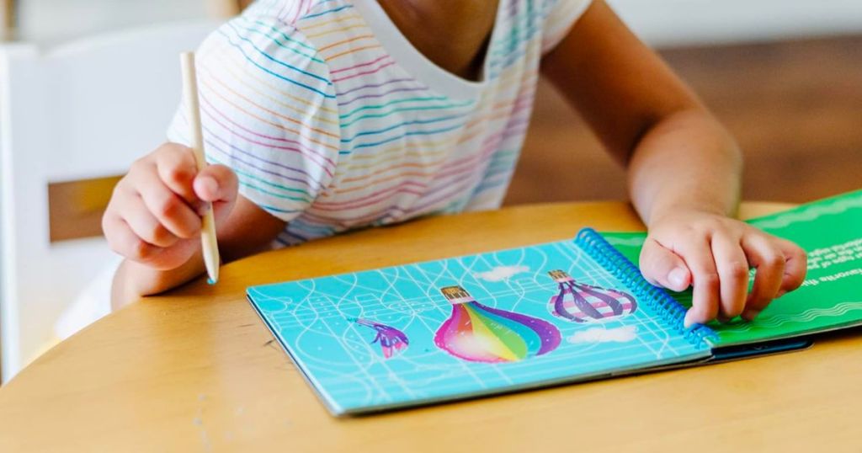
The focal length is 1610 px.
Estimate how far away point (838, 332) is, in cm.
74.2
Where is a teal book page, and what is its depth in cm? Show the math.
Pixel: (468, 327)
Opposite edges: (275, 334), (703, 341)
Size in the image = sqrt((703 - 275)**2 + (341 - 334)**2) = 428 px
Physical size ~ 19.6 cm
Distance = focal length * physical size / size in the image = 1610 * 19.6 / 428 = 73.7 cm
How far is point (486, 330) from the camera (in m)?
0.73
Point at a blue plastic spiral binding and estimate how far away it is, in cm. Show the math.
Pixel: (641, 285)
Opposite edges: (578, 231), (706, 340)
Size in the image = sqrt((706 - 578)**2 + (340 - 231)**2) = 168 px
Physical size ~ 8.2 cm
Distance = focal length * physical size / size in the image = 1610 * 8.2 / 168 = 78.6 cm
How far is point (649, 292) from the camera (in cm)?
76.7
